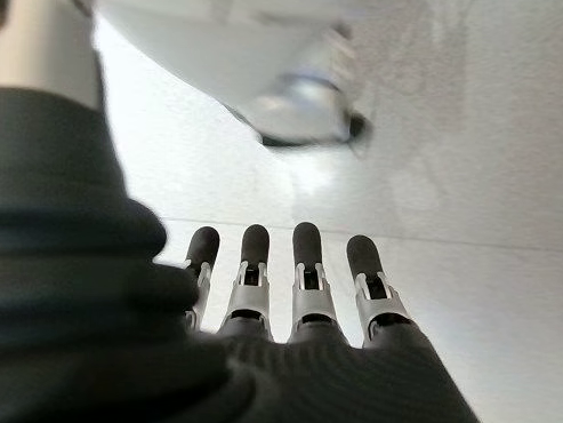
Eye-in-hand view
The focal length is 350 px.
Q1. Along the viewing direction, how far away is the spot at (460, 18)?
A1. 377 millimeters.

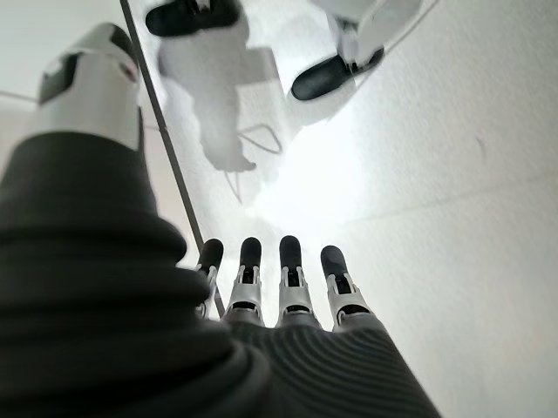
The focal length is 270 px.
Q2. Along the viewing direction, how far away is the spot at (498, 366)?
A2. 458 millimeters.

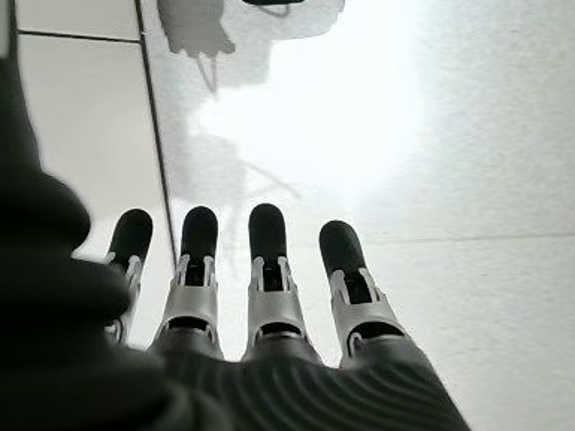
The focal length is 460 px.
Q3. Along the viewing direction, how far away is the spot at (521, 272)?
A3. 655 millimeters.

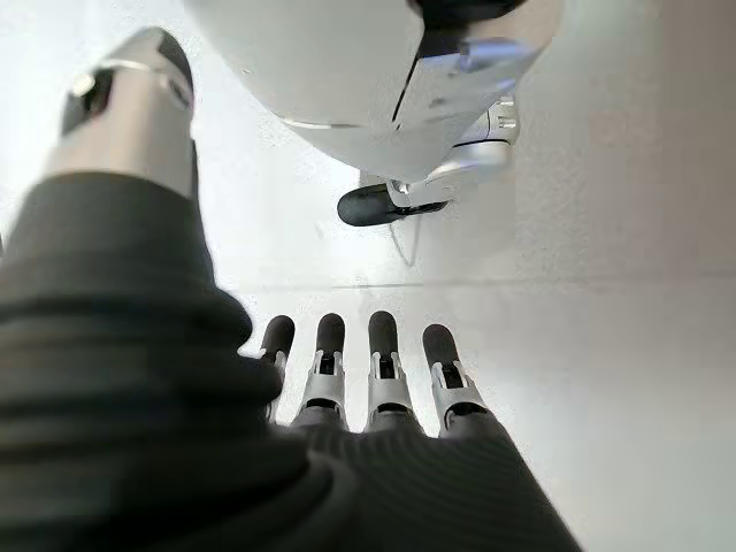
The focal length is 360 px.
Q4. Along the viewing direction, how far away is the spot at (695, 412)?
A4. 393 millimeters.

